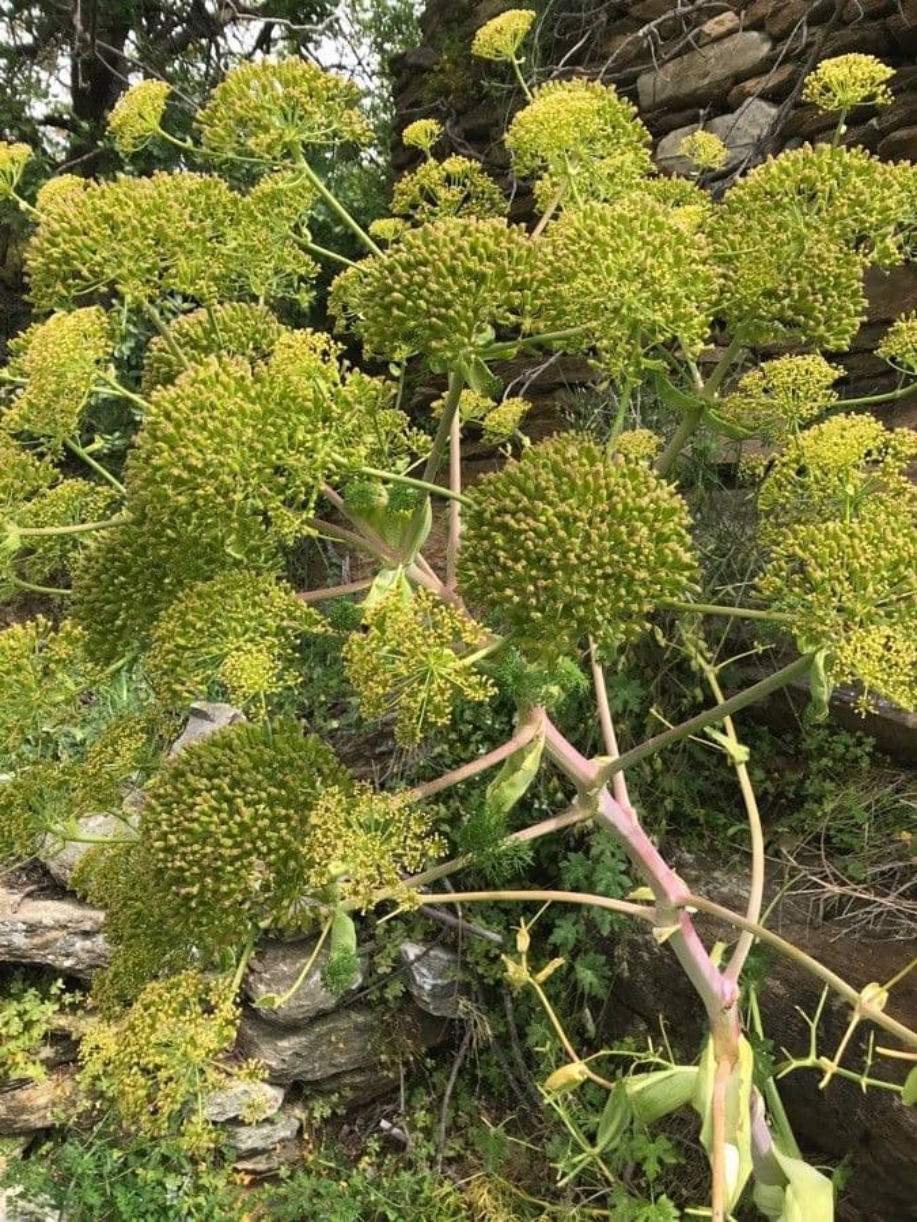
(1) Along the viewing direction, how far away is the surface at (x=910, y=561)? A rough figure will do. Say it as you would aloud.
Solution: Seventy-six centimetres
(2) Tell me how far into the scene the umbel flower head near (x=573, y=545) sits, measured from the camera. A rough figure will do. Say it as you would aloud.
Solution: Seventy-three centimetres
(3) quick check: the yellow flower near (x=849, y=83) or the surface at (x=880, y=854) closer to cam?
Solution: The yellow flower near (x=849, y=83)
(4) Looking at this photo, what's the depth of the green leaf near (x=515, y=775)? A rough figure will do. Say it as you would aloud.
Solution: Eighty-eight centimetres
(5) For the log: distance between the thin stalk near (x=704, y=718) and the yellow flower near (x=849, y=83)? A rough figure will do. Say it as you would aloud.
Solution: Fifty-two centimetres
(6) How far away does the thin stalk near (x=704, y=718) sit from the point where this was shot? A rough figure will do. Say it as you would aloud.
Solution: Eighty-five centimetres
(7) So how far away from us is the surface at (x=231, y=884) in this picture? A rough figure will do. Say it as you would aloud.
Solution: Seventy-eight centimetres
(8) Along the viewing direction, how far away is the surface at (x=154, y=595)? A rough figure will do. Say it as you would aloud.
Solution: Eighty-three centimetres
